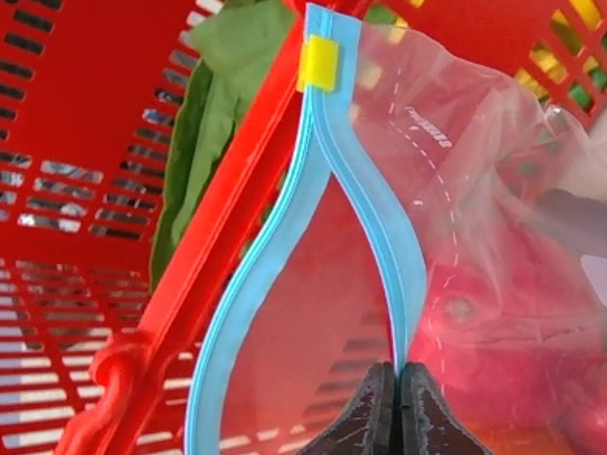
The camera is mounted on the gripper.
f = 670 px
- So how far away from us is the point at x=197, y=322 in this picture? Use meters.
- 0.244m.
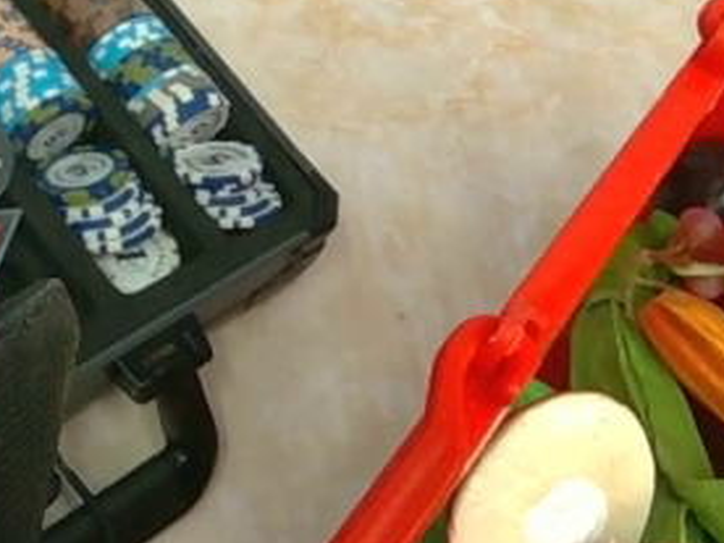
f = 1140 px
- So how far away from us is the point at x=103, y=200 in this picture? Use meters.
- 0.462m.
